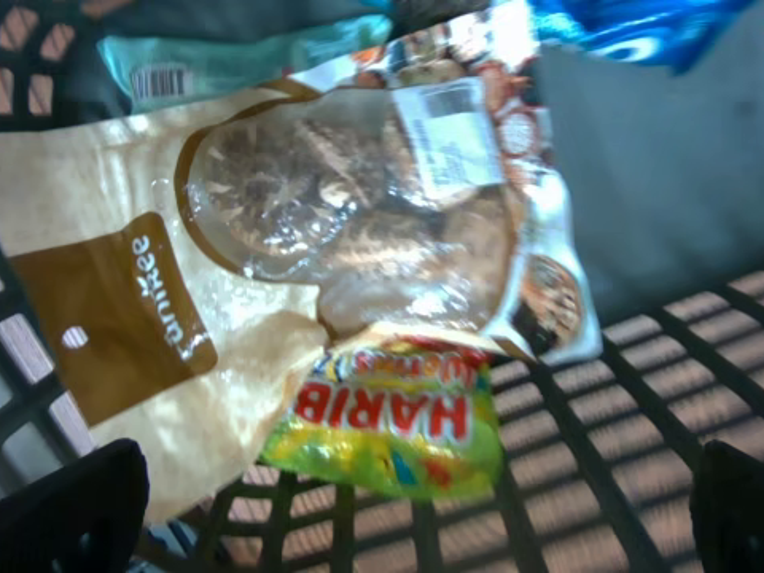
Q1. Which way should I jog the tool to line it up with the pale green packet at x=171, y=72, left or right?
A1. left

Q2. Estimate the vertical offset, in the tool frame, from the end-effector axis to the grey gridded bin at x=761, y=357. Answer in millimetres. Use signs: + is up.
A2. -54

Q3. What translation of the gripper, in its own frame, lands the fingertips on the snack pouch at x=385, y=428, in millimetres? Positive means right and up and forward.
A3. [-11, -94, 118]

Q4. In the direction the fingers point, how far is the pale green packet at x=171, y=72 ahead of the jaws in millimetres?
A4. 170

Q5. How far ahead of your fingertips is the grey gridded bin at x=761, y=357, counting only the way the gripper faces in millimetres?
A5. 119

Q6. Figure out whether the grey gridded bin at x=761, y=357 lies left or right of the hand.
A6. right

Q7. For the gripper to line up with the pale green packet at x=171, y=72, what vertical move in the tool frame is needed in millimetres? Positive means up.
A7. 58

